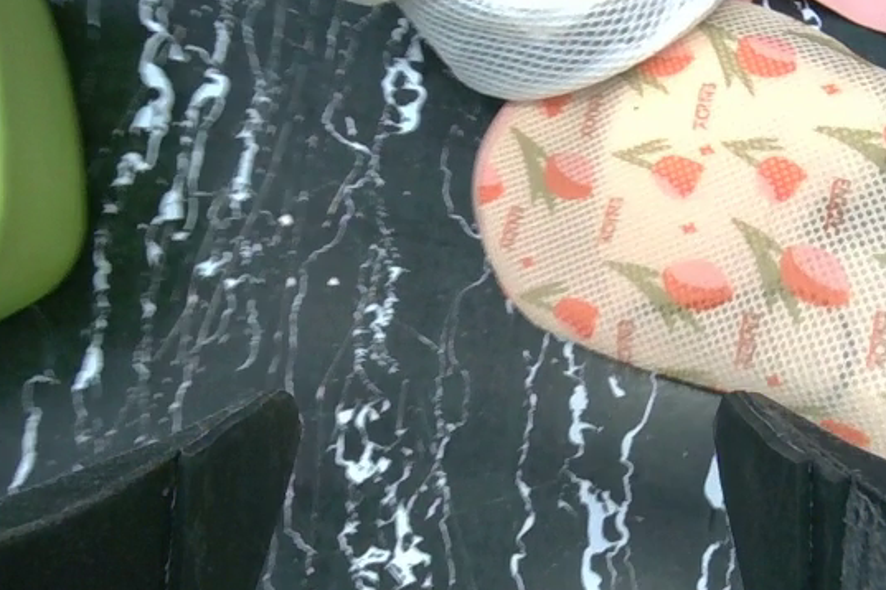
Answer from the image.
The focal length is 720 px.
### A person stands in front of the camera, facing it. Which of their hands, left or right, is nearer to the pink strap at pixel (885, 10)?
left

### If the image were cropped to keep only x >= width / 2, would the part of the bag at pixel (827, 236) be cut out?
no

